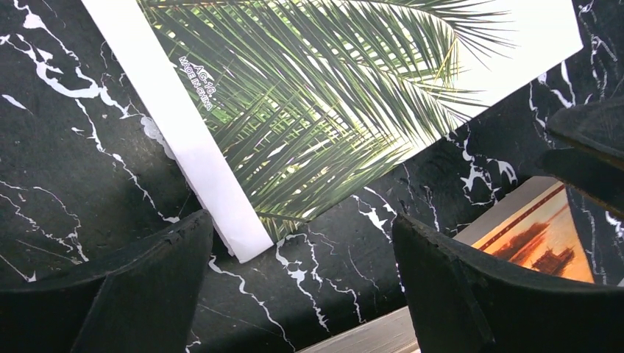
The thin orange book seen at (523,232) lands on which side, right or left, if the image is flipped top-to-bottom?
right

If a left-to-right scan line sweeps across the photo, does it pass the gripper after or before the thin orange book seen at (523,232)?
before

